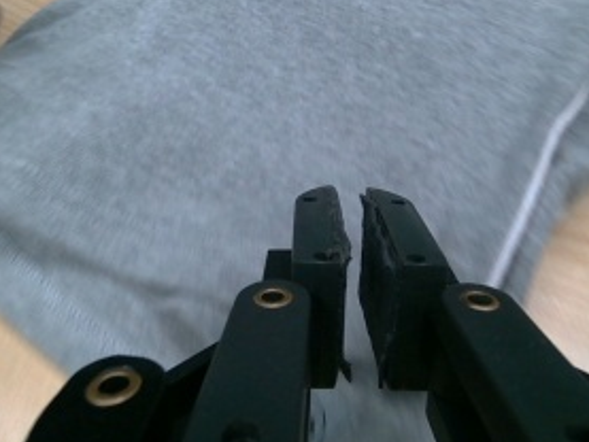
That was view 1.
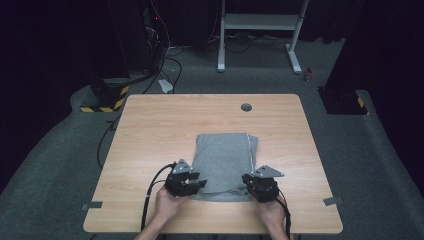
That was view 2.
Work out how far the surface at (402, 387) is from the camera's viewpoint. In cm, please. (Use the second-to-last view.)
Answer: 8.0 cm
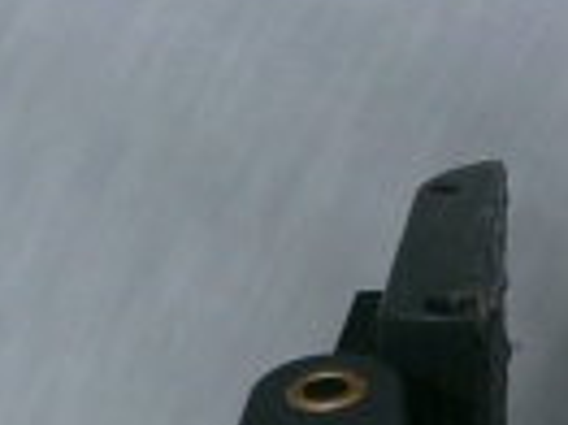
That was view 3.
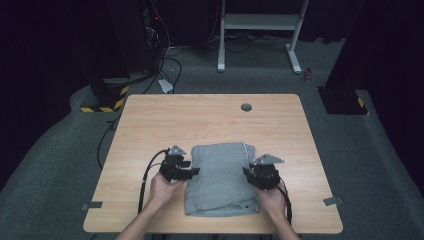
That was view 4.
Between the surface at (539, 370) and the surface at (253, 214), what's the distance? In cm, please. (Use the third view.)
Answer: 5.8 cm
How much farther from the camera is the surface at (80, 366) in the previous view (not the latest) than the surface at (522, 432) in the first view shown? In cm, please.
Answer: 12.2 cm
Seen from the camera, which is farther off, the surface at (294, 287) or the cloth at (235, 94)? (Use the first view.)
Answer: the cloth at (235, 94)
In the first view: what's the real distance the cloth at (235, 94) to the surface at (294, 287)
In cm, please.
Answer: 12.6 cm
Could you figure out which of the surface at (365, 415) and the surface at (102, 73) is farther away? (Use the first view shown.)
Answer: the surface at (102, 73)
